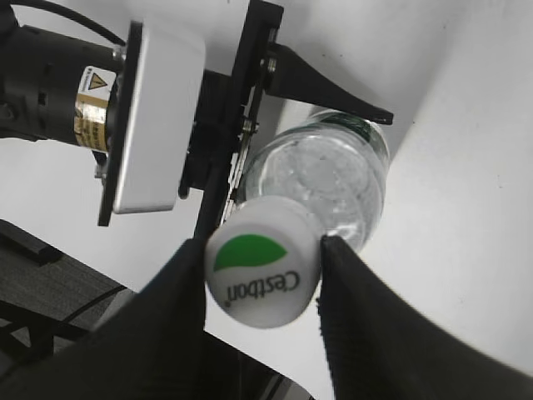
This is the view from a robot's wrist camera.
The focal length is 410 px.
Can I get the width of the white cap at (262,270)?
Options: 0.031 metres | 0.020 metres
0.031 metres

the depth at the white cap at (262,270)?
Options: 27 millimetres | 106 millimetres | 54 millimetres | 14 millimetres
106 millimetres

